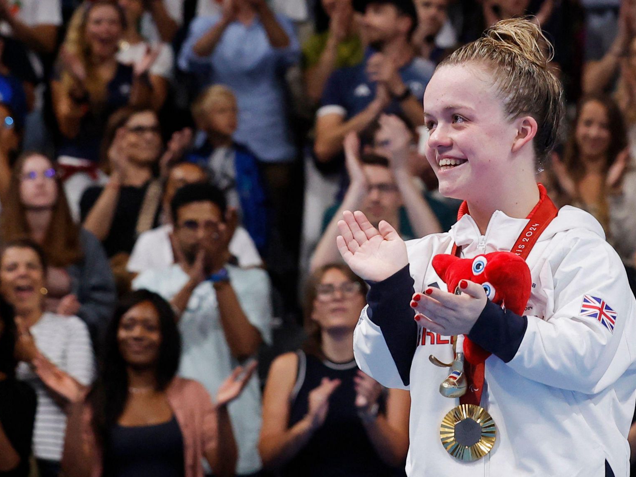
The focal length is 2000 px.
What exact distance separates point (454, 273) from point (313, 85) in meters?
9.85

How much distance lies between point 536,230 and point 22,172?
785 cm

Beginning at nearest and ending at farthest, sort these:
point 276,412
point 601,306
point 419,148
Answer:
1. point 601,306
2. point 276,412
3. point 419,148

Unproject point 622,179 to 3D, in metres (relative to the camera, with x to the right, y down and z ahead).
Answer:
(1.85, -0.36, 12.13)

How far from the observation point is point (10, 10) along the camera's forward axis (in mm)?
14682

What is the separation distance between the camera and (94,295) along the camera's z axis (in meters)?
11.2

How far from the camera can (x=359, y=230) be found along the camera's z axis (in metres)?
4.30

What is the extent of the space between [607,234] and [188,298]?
8.10 ft

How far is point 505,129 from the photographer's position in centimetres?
427

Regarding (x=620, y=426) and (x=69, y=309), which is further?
(x=69, y=309)

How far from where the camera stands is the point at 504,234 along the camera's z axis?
169 inches

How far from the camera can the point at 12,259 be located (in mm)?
10924

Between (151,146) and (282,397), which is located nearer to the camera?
(282,397)

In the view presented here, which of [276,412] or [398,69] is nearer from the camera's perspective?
[276,412]

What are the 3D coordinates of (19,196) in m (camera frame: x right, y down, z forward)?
(-1.75, -0.25, 11.69)

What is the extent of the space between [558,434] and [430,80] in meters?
0.86

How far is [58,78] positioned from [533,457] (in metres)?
10.3

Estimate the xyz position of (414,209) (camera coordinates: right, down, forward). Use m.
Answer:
(0.56, -0.17, 11.50)

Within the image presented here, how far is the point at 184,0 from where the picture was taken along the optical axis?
50.1 ft

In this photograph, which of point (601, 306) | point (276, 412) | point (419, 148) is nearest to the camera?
point (601, 306)

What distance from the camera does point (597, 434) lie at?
13.5 feet

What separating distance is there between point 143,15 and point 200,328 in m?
4.46

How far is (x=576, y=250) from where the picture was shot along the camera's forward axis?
4132 millimetres
